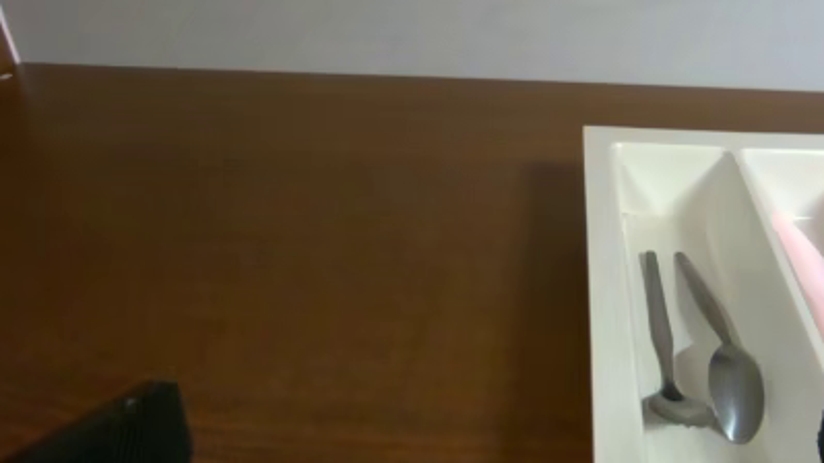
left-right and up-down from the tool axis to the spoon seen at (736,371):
0.103 m right; 0.141 m down
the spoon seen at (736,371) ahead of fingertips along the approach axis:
0.164 m
